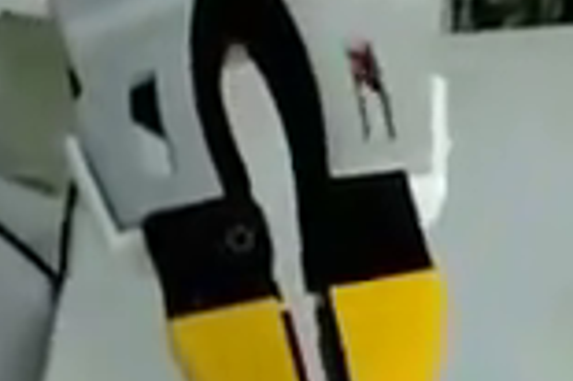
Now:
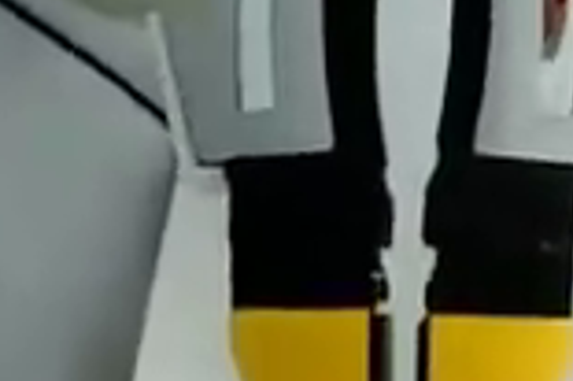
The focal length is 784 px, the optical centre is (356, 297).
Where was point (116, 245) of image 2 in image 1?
out of view
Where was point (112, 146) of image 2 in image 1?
out of view
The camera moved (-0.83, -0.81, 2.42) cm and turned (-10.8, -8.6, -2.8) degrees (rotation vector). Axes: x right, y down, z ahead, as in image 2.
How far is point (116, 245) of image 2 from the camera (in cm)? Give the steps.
In image 1: out of view, so can't triangulate
Estimated depth ≈ 28.9 cm
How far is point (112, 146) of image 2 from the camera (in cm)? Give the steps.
In image 1: out of view, so can't triangulate
Estimated depth ≈ 30.3 cm
